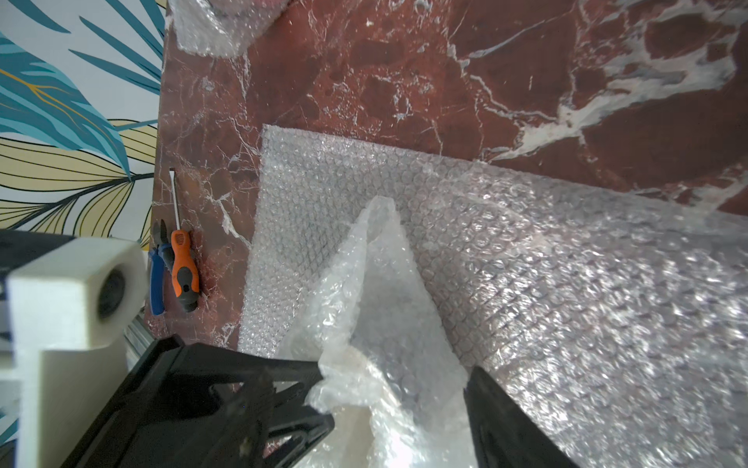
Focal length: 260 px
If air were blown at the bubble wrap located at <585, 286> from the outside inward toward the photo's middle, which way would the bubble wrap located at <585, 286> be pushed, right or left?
left
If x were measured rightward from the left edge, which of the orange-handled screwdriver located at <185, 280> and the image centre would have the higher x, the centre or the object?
the centre
